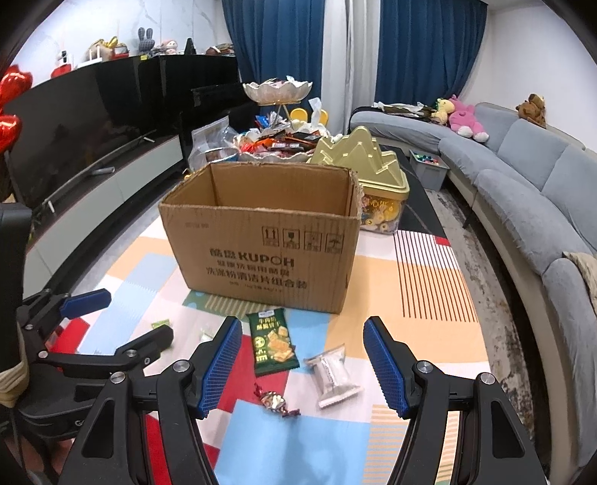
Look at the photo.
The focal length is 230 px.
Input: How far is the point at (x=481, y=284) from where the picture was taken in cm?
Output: 82.4cm
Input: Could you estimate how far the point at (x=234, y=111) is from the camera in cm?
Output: 185.6cm
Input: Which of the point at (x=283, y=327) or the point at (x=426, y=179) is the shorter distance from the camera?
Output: The point at (x=283, y=327)
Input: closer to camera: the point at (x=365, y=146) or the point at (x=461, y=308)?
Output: The point at (x=461, y=308)
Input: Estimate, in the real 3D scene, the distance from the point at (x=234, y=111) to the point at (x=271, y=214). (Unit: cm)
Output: 208.9cm
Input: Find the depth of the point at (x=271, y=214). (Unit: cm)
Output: 22.1cm
